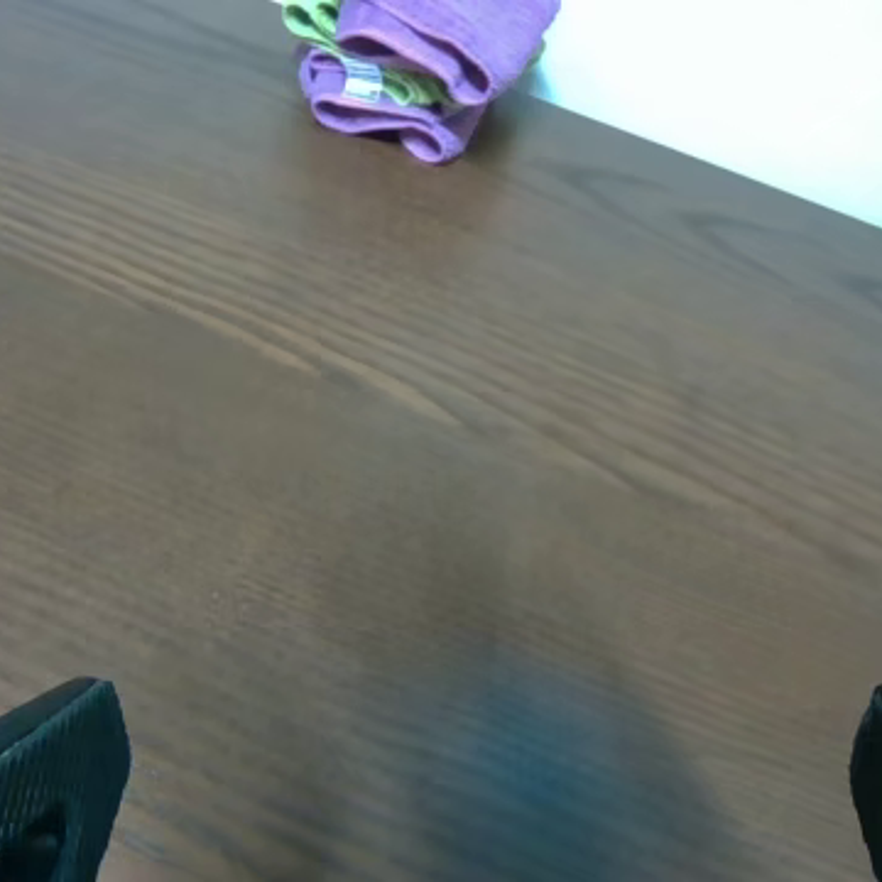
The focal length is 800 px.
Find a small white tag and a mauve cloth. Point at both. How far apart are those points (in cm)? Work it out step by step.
Small white tag: at (366, 84), depth ~ 44.2 cm
Mauve cloth: at (469, 40), depth ~ 41.5 cm
Offset across the image ~ 5.9 cm
Depth offset = 44.2 - 41.5 = 2.7 cm
Total distance = sqrt(offset across the image**2 + depth offset**2) = sqrt(5.9**2 + 2.7**2) = 6.5 cm
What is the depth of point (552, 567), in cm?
28.8
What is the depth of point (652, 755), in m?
0.247
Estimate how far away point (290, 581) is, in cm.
25.5
